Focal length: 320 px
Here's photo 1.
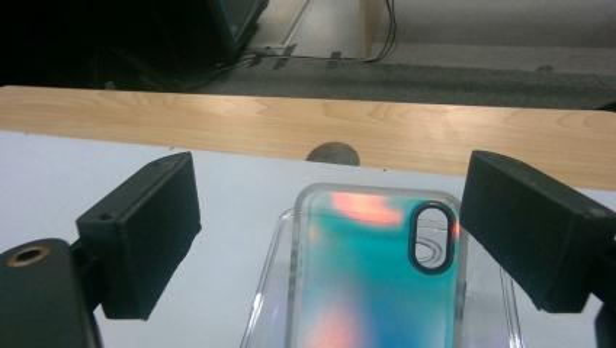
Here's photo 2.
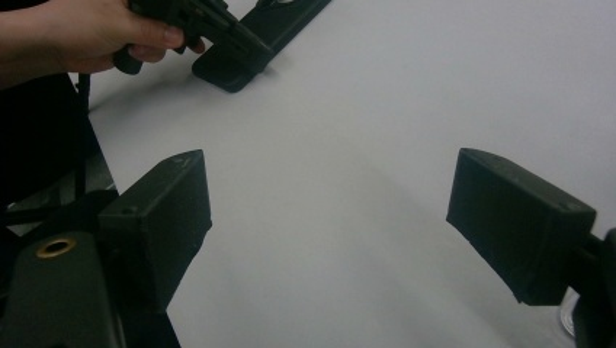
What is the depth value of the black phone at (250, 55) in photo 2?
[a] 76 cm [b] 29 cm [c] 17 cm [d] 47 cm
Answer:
b
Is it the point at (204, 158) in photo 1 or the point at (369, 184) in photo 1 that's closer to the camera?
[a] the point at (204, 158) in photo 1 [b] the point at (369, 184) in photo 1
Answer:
b
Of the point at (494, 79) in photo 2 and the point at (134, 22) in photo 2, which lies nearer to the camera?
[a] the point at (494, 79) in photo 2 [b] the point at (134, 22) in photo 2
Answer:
a
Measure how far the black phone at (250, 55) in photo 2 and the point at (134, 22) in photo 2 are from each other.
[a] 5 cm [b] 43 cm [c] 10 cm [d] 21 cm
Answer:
c
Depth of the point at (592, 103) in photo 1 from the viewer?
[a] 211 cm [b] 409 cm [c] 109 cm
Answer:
c
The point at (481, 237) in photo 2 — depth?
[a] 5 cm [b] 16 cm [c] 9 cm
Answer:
c
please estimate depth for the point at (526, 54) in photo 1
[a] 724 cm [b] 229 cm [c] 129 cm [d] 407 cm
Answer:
c
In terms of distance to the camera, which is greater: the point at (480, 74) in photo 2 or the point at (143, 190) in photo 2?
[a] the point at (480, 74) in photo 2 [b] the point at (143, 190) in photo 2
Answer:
a
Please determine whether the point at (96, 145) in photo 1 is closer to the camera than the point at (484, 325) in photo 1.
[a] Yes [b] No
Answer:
b
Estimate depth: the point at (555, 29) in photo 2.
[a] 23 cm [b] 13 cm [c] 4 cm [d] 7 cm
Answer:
a
